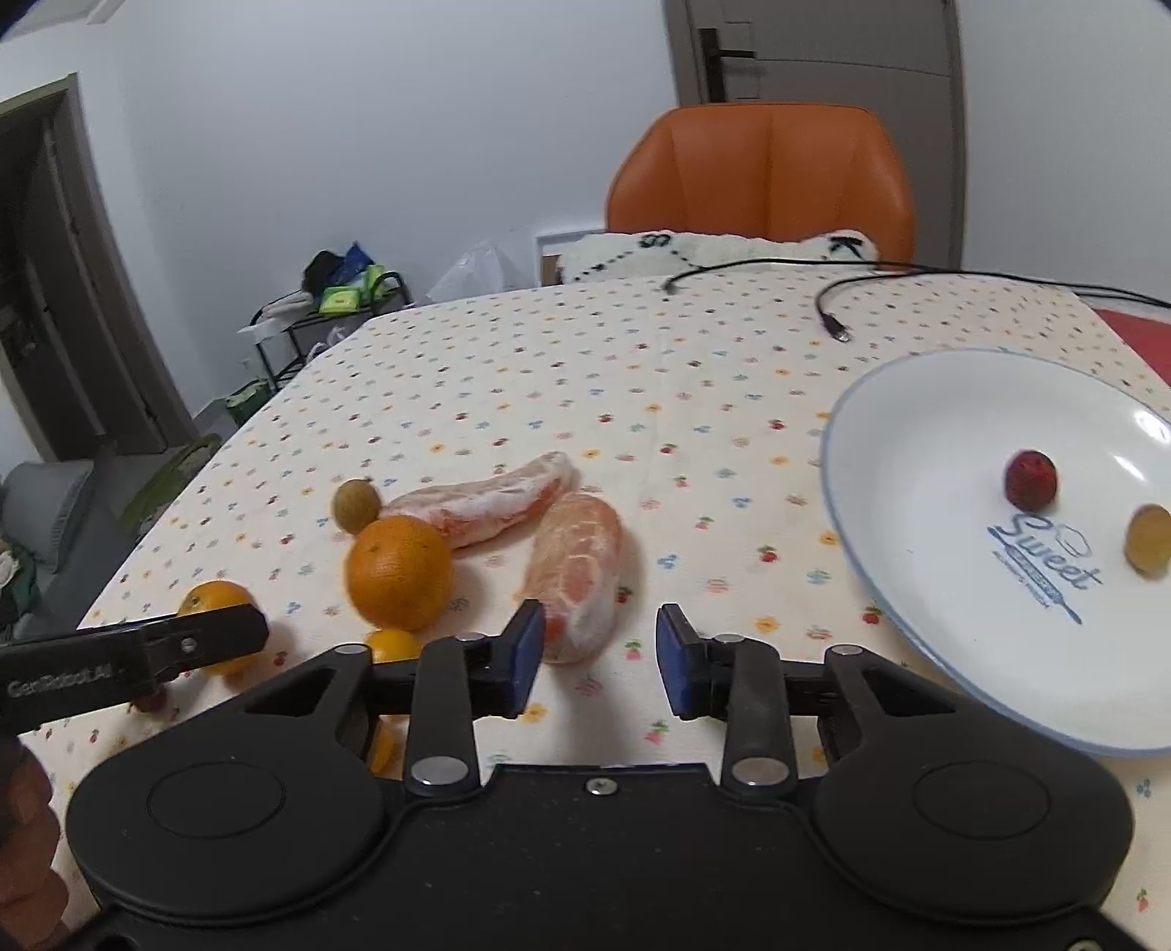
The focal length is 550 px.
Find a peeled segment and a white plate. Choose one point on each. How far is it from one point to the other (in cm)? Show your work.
Peeled segment: pixel (578, 570), depth ≈ 17.1 cm
White plate: pixel (951, 469), depth ≈ 19.6 cm
Difference across the image ≈ 15.8 cm
Depth difference = 19.6 - 17.1 = 2.5 cm
Distance = √(difference across the image² + depth difference²) = √(15.8² + 2.5²) = 16.0 cm
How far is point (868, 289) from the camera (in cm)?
37.9
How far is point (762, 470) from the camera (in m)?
0.229
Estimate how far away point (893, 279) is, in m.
0.396
